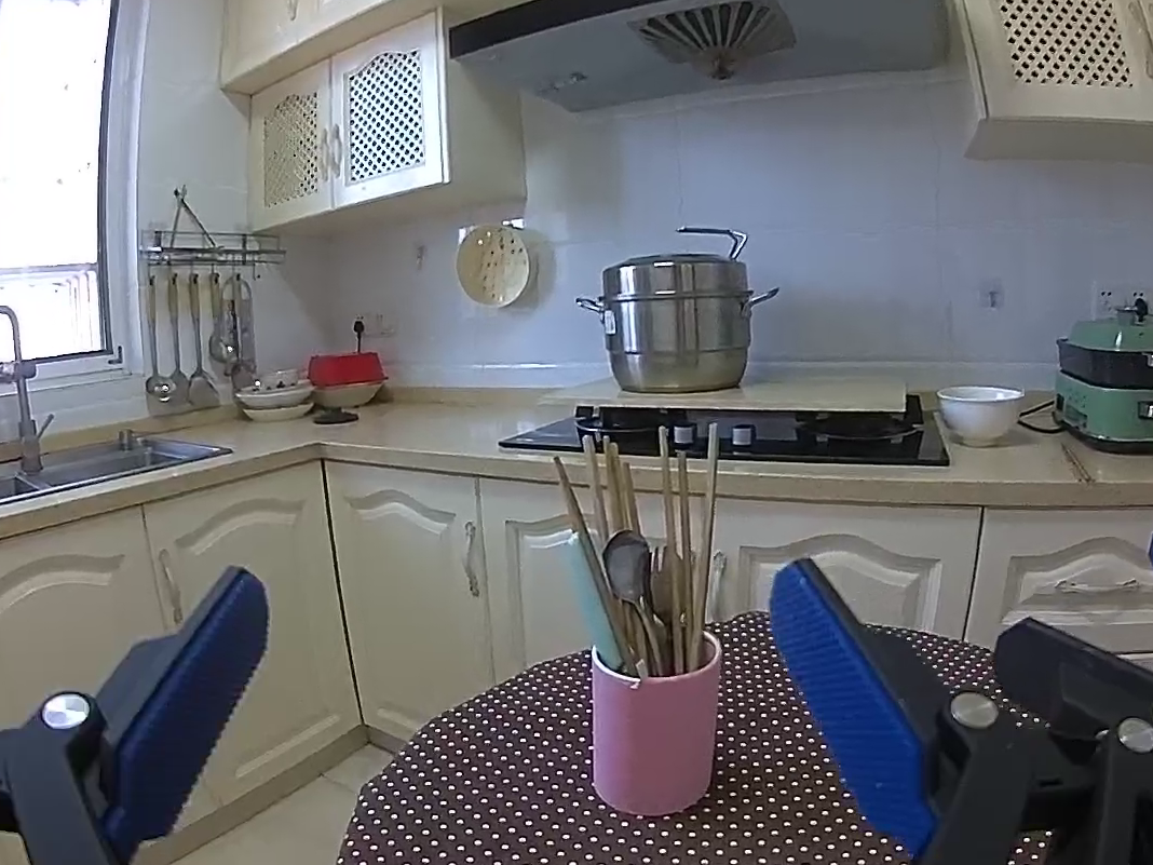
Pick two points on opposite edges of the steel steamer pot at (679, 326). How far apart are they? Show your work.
Physical span ≈ 29.4 cm
Edge pixels: (608, 360), (748, 287)
Span in pixels = √((748 − 608)² + (360 − 287)²) = 158 px
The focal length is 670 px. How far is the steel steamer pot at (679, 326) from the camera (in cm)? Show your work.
Depth = focal length × physical span ÷ span in pixels = 670 × 29.4 ÷ 158 = 124.7 cm
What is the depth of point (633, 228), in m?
1.549
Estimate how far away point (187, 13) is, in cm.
156.1
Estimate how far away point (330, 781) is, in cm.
129.8
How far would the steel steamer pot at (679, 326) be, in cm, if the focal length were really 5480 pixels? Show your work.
Depth = focal length × physical span ÷ span in pixels = 5480 × 29.4 ÷ 158 = 1019.7 cm
